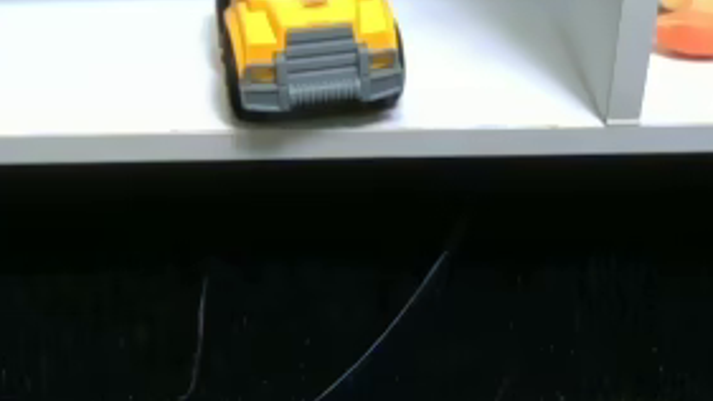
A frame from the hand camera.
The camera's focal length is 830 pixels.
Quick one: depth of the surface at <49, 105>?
31.9 centimeters, roughly.
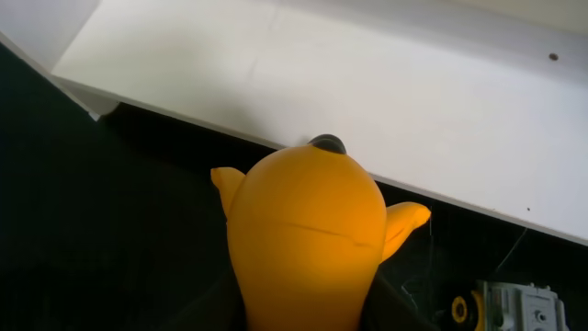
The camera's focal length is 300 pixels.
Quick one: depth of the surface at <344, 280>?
6.8 centimeters, roughly.
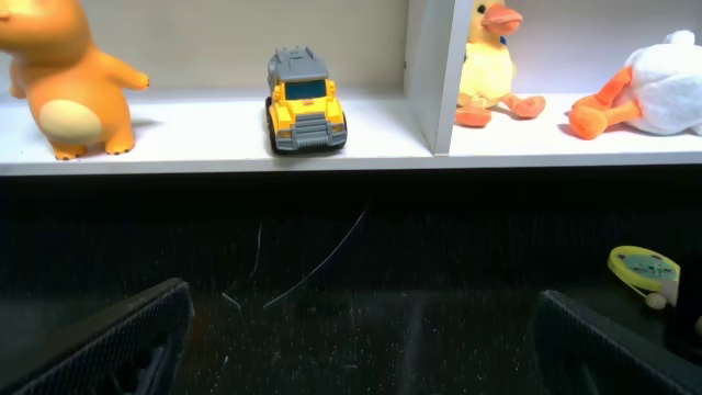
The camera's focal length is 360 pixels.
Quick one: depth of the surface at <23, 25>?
23.6 centimeters, roughly.
